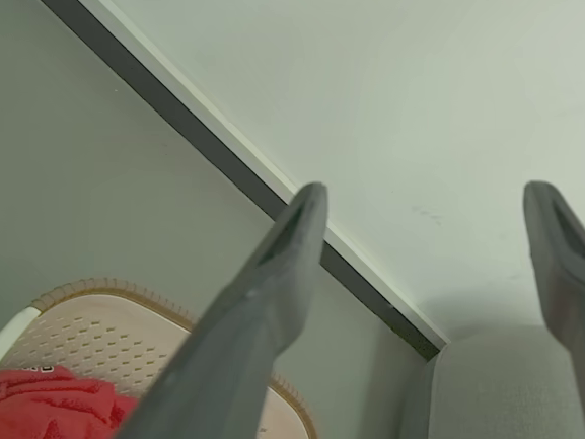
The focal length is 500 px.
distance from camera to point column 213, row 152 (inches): 28
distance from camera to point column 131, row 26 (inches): 24
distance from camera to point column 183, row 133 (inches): 27
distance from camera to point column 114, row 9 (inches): 23
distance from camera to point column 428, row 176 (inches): 27
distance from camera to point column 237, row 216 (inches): 28
